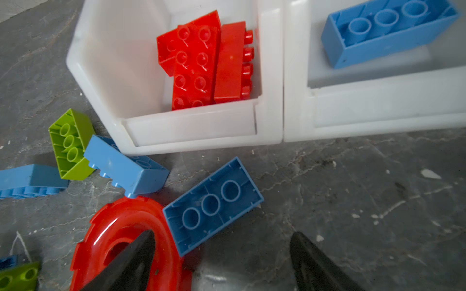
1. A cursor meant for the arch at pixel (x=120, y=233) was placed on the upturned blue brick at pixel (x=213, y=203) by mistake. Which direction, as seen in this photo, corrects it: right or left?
left
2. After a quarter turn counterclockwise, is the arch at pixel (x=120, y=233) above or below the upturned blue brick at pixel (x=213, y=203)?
below
